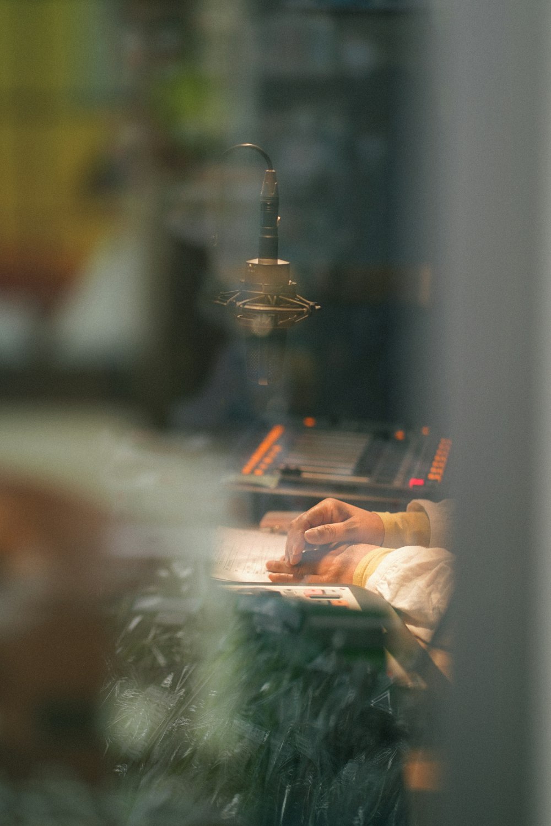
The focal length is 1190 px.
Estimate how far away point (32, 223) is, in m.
3.187
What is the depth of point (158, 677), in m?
1.667
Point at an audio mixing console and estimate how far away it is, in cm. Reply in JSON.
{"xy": [344, 463], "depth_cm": 242.1}
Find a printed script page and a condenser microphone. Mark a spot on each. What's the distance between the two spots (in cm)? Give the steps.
Printed script page: at (244, 554), depth: about 193.5 cm
Condenser microphone: at (267, 291), depth: about 180.6 cm
Difference in the image plane: about 41.7 cm
Depth difference = 193.5 - 180.6 = 12.9 cm
Total distance = sqrt(difference in the image plane^2 + depth difference^2) = sqrt(41.7^2 + 12.9^2) = 43.6 cm
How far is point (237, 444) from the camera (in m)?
2.522
